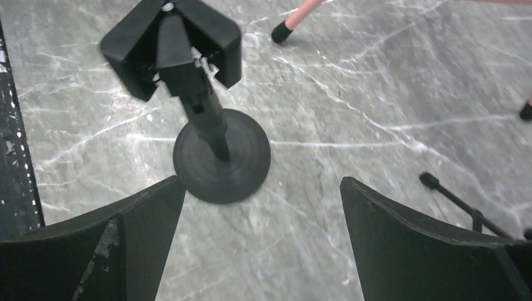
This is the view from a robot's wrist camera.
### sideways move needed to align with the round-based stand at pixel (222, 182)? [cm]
I need to move sideways to line up with the round-based stand at pixel (222, 182), and the move is 4.8 cm to the left.

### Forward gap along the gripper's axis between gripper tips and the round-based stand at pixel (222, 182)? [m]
The axial distance from the jaws to the round-based stand at pixel (222, 182) is 0.083 m.

